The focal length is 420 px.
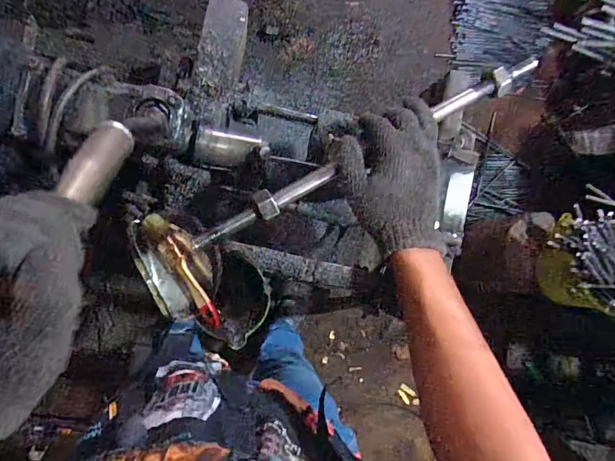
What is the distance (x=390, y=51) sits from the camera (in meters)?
1.424

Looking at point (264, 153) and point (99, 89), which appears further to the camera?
point (264, 153)

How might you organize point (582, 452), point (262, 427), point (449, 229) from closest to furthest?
point (262, 427)
point (449, 229)
point (582, 452)

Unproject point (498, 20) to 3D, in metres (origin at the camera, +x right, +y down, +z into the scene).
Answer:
(0.632, -0.695, 1.401)

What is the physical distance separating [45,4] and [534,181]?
1640 mm

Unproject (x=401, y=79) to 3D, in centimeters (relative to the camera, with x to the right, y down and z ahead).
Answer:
(31.4, -50.4, 141.5)

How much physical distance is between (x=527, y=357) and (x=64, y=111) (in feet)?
4.809

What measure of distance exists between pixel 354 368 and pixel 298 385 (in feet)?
2.624

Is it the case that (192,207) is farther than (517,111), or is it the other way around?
(517,111)

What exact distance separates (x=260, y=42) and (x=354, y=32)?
0.317 m

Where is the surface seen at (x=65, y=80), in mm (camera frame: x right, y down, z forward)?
(-276, -171, 483)

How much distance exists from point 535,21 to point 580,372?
111.6 cm

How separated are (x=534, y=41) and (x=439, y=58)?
0.313 meters

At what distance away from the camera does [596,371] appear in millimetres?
1169

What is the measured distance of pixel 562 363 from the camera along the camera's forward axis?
1280mm

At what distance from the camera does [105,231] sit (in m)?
0.572

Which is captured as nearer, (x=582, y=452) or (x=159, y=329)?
(x=159, y=329)

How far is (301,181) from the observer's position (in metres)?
0.446

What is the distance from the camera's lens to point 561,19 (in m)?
1.371

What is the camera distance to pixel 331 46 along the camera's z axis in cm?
137.4

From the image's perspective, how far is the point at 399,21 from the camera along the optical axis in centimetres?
143.1

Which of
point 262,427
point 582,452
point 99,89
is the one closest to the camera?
point 262,427

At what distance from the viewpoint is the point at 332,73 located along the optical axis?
138.2cm
